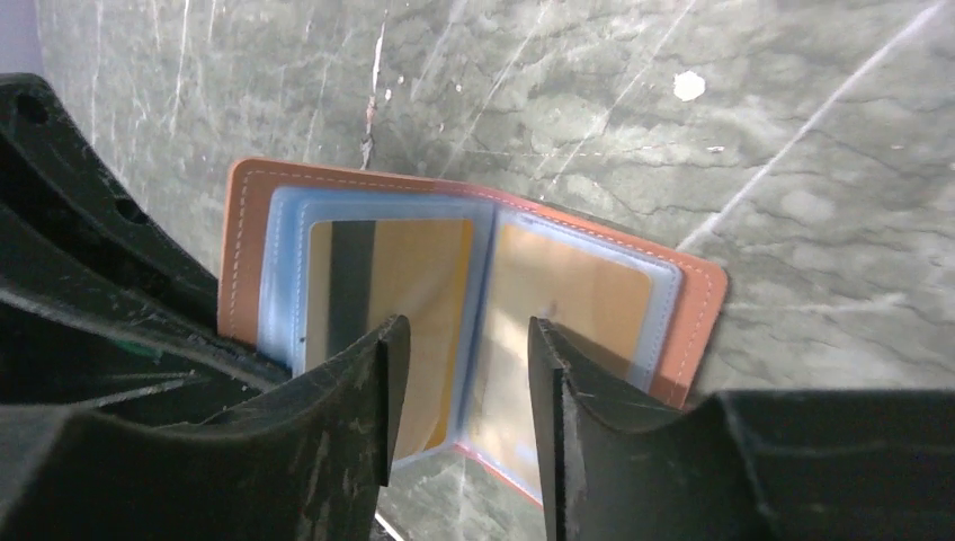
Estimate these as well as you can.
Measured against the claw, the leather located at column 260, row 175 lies left.
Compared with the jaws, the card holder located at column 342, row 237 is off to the left.
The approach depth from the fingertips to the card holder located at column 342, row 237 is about 0.9 cm.
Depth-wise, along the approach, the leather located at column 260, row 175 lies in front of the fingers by 1.4 cm.
